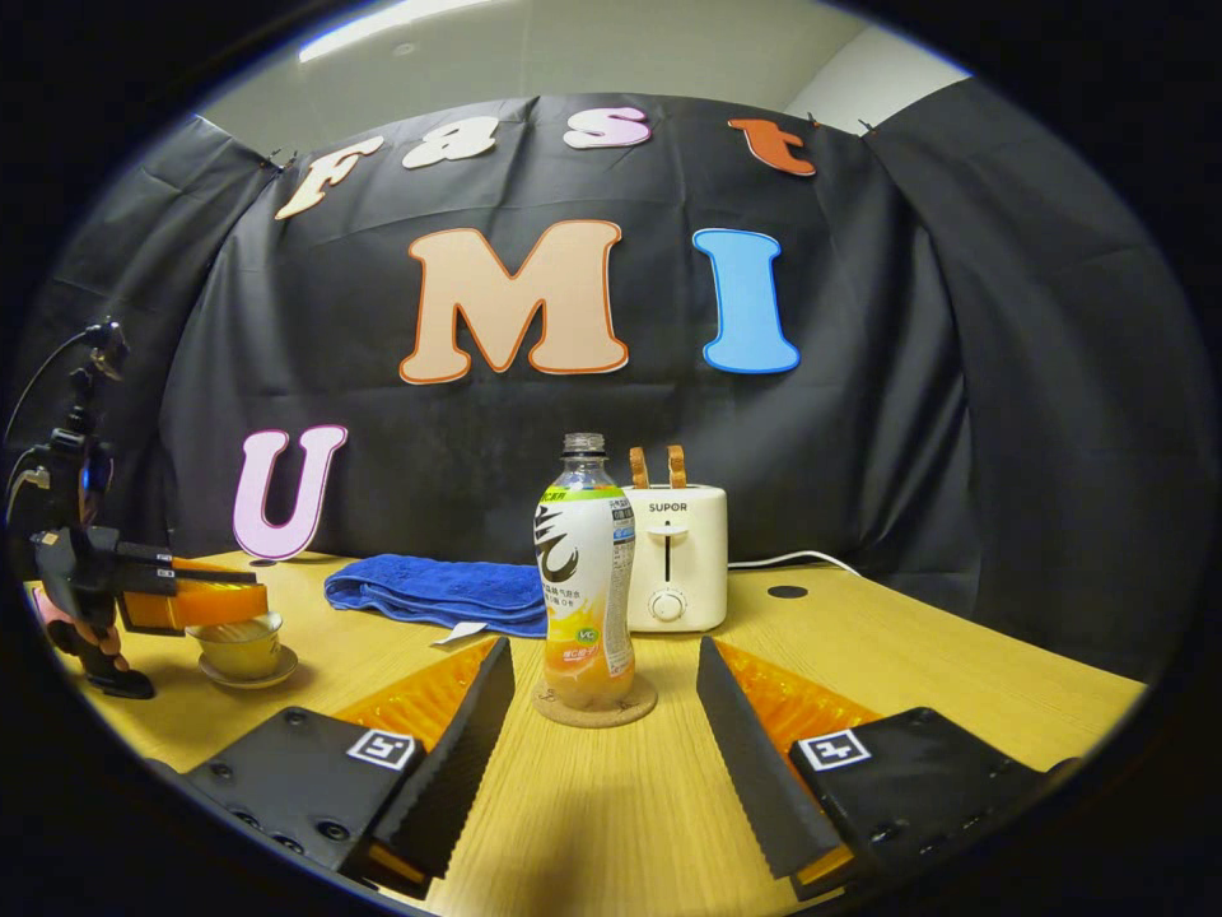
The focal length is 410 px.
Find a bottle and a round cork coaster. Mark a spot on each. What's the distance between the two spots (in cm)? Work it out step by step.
Bottle: pixel (582, 513), depth ~ 24.2 cm
Round cork coaster: pixel (639, 702), depth ~ 25.9 cm
Offset in the image plane ~ 16.9 cm
Depth offset = 25.9 - 24.2 = 1.7 cm
Total distance = sqrt(offset in the image plane**2 + depth offset**2) = sqrt(16.9**2 + 1.7**2) = 17.0 cm
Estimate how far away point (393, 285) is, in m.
0.618
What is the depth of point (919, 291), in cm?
60.5
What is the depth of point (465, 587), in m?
0.461
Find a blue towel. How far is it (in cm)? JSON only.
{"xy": [446, 594], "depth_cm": 44.7}
